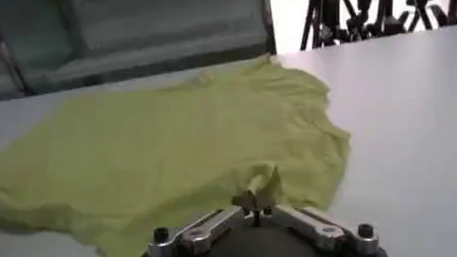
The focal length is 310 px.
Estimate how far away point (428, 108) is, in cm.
37.0
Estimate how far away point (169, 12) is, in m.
1.45
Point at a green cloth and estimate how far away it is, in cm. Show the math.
Location: (139, 159)
Edges: (18, 226), (326, 99)
Span in the image = sqrt((326 - 18)**2 + (226 - 99)**2) = 333 px
Physical span ~ 39.2 cm
Depth = focal length * physical span / span in the image = 310 * 39.2 / 333 = 36.5 cm
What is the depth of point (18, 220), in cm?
32.1
